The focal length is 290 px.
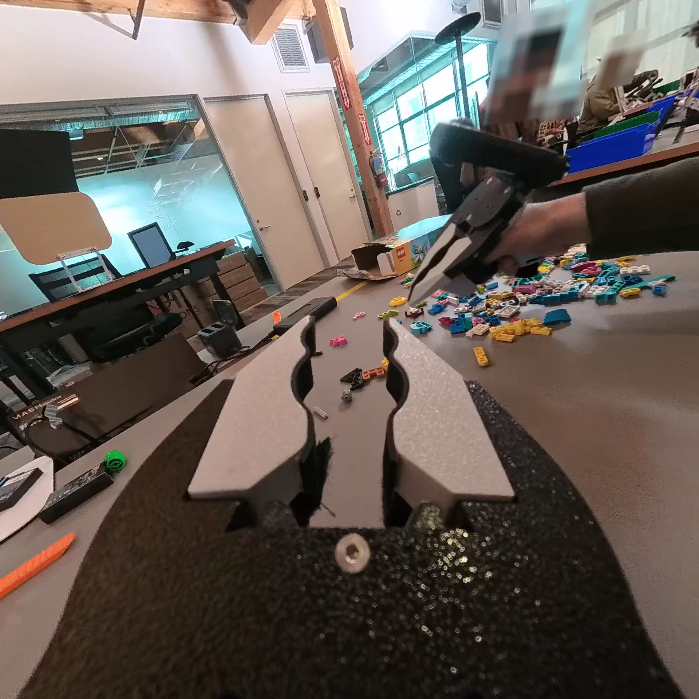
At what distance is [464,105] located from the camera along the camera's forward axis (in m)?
3.128

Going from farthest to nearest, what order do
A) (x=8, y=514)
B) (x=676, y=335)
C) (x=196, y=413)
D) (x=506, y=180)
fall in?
1. (x=8, y=514)
2. (x=506, y=180)
3. (x=676, y=335)
4. (x=196, y=413)

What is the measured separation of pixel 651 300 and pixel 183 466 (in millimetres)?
400

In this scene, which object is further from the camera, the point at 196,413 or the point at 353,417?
the point at 353,417

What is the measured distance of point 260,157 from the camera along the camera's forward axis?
3.951 m

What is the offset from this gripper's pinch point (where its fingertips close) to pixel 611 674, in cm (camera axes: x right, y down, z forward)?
(3.4, 5.8, -11.4)

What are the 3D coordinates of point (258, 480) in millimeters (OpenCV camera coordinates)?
(-20, 29, 65)

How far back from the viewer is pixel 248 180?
3.884 meters

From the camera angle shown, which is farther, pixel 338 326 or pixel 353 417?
pixel 338 326

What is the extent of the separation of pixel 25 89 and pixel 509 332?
4.286 metres

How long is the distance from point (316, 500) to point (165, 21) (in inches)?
194.21

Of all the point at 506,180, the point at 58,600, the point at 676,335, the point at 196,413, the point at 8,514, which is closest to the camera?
the point at 196,413

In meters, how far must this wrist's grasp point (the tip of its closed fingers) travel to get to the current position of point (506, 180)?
0.247

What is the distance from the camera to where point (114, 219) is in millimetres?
3065

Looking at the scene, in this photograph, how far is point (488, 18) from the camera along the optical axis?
4.673 metres

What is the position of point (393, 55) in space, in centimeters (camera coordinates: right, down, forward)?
(63.4, -425.7, 424.1)

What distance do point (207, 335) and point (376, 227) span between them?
3.708m

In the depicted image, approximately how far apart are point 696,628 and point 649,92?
4.262m

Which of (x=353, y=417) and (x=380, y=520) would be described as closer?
(x=380, y=520)

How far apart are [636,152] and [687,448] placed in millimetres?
1739

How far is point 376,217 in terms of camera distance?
375.1 centimetres

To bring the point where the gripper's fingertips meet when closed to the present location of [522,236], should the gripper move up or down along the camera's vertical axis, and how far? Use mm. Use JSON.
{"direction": "up", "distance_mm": 97}

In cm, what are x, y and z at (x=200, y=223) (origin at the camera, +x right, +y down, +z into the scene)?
(-183.5, -155.2, 361.9)

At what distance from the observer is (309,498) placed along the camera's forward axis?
0.209 metres

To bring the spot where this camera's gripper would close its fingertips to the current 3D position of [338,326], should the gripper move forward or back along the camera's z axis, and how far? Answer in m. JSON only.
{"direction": "forward", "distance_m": 0.338}

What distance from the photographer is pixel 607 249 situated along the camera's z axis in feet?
0.941

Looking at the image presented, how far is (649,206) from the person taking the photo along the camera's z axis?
252 mm
